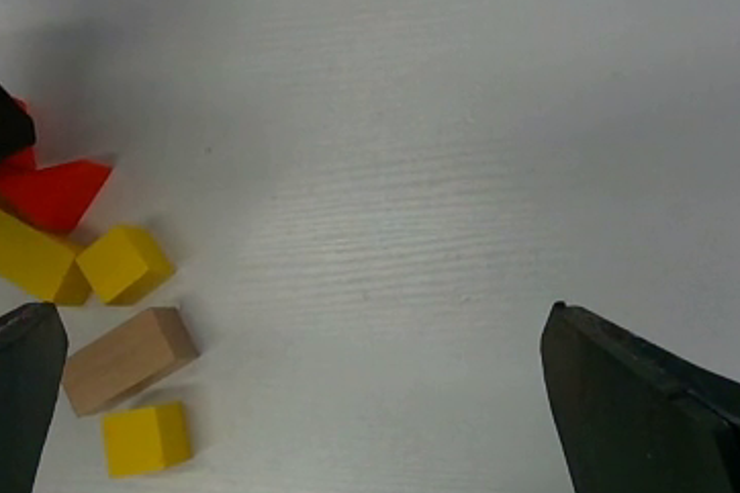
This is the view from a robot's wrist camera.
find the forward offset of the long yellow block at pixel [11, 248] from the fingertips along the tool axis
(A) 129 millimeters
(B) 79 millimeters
(A)
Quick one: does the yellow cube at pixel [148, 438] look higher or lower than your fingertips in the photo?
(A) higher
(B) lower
(B)
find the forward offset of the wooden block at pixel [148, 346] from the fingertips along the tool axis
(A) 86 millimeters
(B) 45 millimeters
(A)
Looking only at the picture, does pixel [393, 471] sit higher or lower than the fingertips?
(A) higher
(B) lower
(B)
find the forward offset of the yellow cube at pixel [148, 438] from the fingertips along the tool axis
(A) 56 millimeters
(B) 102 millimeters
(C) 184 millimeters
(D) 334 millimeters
(A)
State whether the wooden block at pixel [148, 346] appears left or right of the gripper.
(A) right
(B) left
(B)
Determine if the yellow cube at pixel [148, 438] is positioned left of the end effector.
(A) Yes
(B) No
(A)
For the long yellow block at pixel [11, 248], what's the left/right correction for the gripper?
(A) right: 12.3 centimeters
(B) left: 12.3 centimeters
(B)
